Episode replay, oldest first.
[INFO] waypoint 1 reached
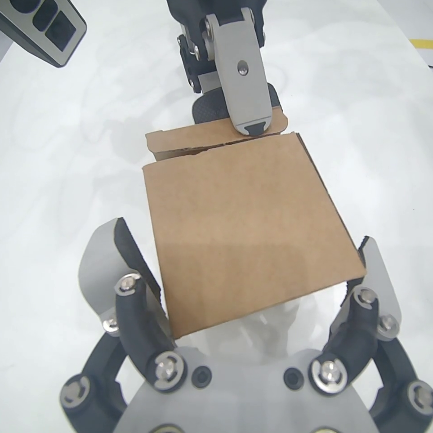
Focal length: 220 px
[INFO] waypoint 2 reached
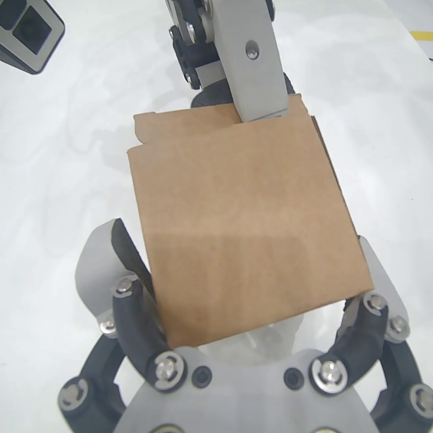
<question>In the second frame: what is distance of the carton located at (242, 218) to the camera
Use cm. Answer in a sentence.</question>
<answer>It's about 8.4cm away.</answer>
